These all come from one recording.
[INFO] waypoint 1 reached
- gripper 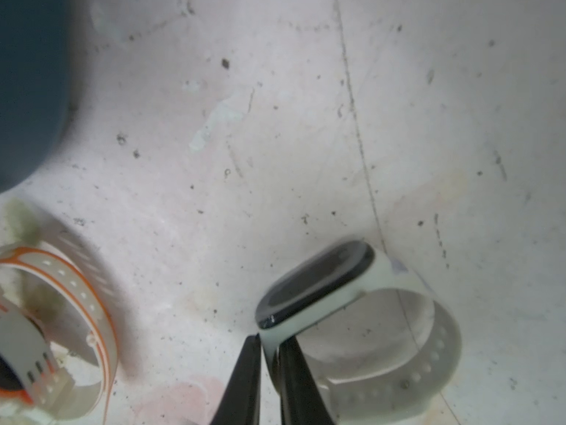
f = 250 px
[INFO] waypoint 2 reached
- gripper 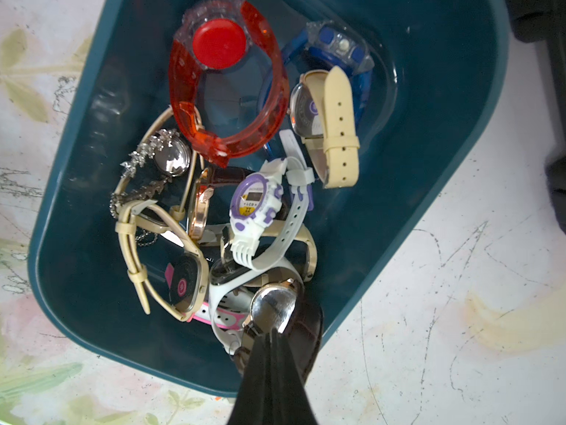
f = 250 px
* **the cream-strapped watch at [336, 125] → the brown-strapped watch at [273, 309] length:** 10.0 cm.
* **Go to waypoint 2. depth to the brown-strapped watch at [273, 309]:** 14.5 cm.
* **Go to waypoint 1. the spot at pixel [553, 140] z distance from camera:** 8.5 cm.
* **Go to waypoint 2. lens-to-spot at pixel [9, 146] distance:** 15.4 cm.
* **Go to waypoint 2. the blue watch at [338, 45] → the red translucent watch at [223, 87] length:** 7.4 cm.
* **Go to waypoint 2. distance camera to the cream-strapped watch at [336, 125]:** 12.2 cm.
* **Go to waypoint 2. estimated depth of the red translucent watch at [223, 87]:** 15.8 cm.
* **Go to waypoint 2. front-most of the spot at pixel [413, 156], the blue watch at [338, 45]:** The blue watch at [338, 45].
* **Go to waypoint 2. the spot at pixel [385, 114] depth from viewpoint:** 17.4 cm.
